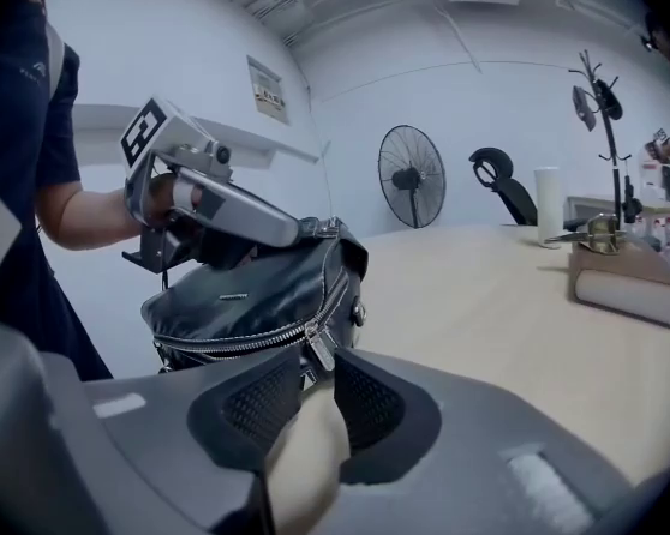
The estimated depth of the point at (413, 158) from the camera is 119.2 centimetres.
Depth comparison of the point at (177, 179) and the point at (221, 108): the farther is the point at (221, 108).
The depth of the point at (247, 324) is 11.5 centimetres.
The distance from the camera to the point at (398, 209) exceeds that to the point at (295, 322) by 123.8 centimetres.
